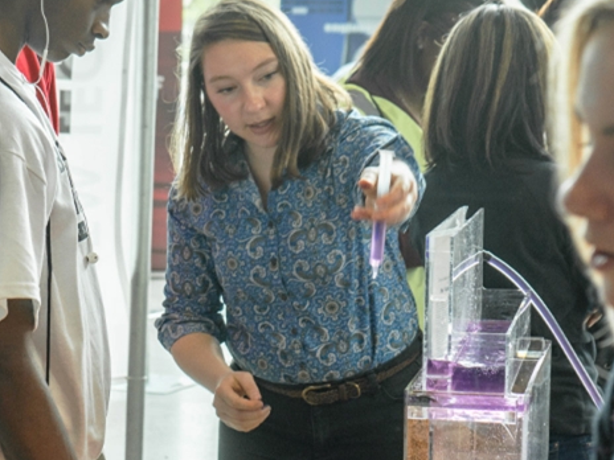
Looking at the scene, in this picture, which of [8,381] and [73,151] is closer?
[8,381]

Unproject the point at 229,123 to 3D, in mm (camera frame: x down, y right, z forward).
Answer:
(-184, -134, 2300)

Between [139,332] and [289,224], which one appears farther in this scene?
[139,332]

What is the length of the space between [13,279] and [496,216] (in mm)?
1151

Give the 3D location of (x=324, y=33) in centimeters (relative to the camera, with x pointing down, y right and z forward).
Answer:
(-112, 10, 762)

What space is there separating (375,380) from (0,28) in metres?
0.92

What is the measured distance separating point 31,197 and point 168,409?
4411 mm

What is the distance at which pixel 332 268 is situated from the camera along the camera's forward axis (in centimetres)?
219

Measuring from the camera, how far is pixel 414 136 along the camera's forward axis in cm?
293

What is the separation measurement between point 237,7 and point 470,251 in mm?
778

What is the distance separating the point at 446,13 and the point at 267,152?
86 centimetres

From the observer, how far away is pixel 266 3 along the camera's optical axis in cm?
245

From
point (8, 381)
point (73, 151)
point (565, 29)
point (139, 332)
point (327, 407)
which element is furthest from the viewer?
point (73, 151)

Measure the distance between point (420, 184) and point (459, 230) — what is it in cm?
62

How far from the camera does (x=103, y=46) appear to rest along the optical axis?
3646 millimetres

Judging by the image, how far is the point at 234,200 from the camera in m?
2.27

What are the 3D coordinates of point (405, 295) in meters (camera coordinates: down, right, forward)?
(0.11, 0.17, 2.30)

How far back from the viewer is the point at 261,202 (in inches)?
88.8

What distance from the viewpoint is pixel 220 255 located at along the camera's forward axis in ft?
7.43

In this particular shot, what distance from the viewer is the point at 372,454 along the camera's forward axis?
7.25 ft

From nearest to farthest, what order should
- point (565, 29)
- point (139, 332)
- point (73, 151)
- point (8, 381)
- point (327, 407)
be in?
1. point (565, 29)
2. point (8, 381)
3. point (327, 407)
4. point (139, 332)
5. point (73, 151)

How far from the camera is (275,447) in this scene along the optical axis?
2.24 meters

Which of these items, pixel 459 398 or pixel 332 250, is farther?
pixel 332 250
